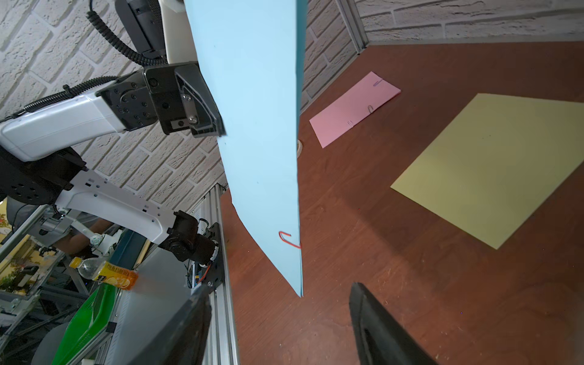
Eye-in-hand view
Query: Where does the yellow document sit laterally compared with the fingertips? Tell me briefly.
Result: 27.9 cm to the right, more or less.
Query: Do you know how far the fingertips are from the red paperclip? Answer in a sentence.
Result: The red paperclip is 5.1 cm away.
Query: how far is the yellow document in front of gripper along the direction its pointing
Answer in a sentence.
Result: The yellow document is 18.8 cm ahead.
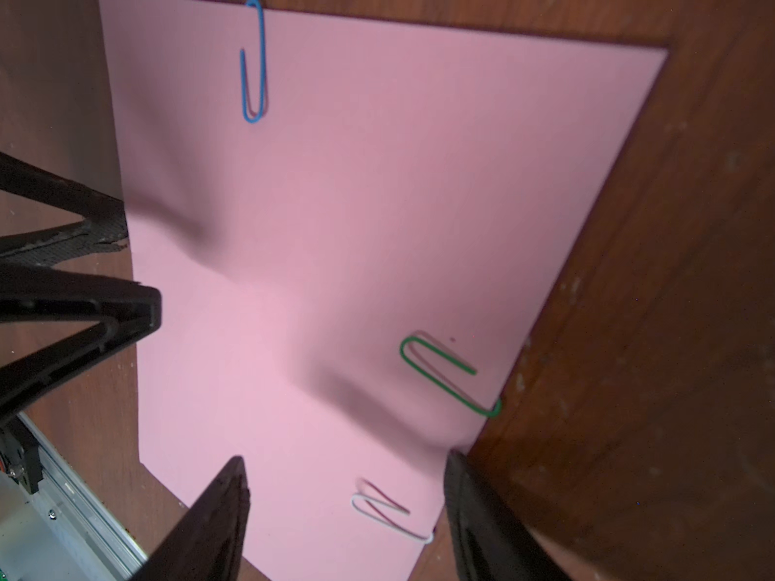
Query: Where does the blue paperclip near (255, 66) sit laterally compared with the fingertips? Tell me briefly.
Result: 2.7 cm to the left, more or less.
Query: Do you know how far the fingertips are from the white paperclip near (392, 514)? Answer in a sentence.
Result: The white paperclip near (392, 514) is 3.1 cm away.
Query: how far is the green paperclip near (450, 376) in front of gripper along the direction its pointing
Answer in a sentence.
Result: The green paperclip near (450, 376) is 0.7 cm ahead.
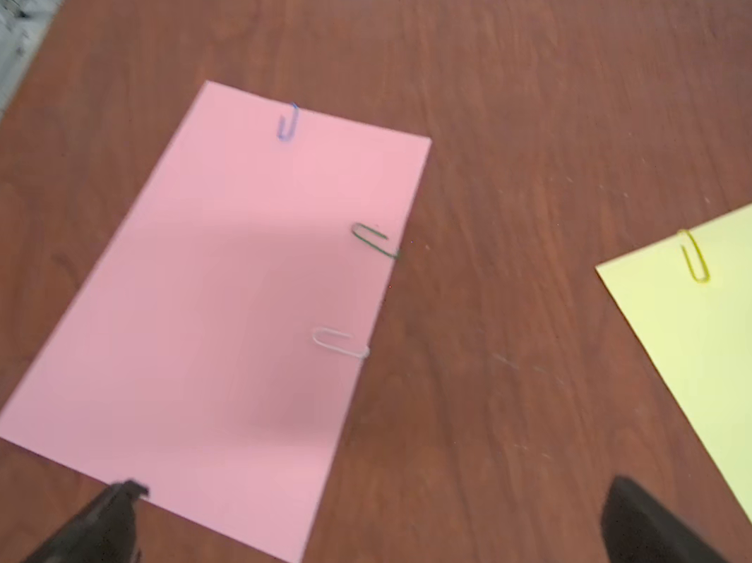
Query: Where does the pink sheet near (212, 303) sit laterally compared with the fingertips? Tell me briefly.
Result: 8.5 cm to the left, more or less.
Query: how far is the pink sheet in front of gripper along the direction its pointing
Answer in a sentence.
Result: The pink sheet is 14.5 cm ahead.
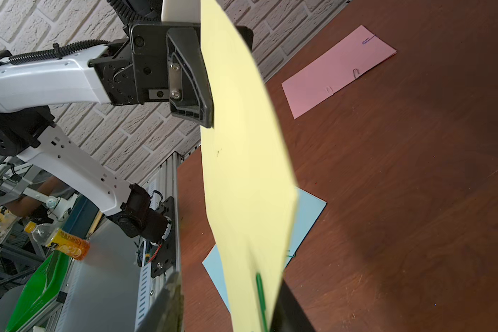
Query: Where does the green paperclip near (263, 305) sit laterally compared with the fingertips? Tell me briefly.
Result: 1.1 cm to the right, more or less.
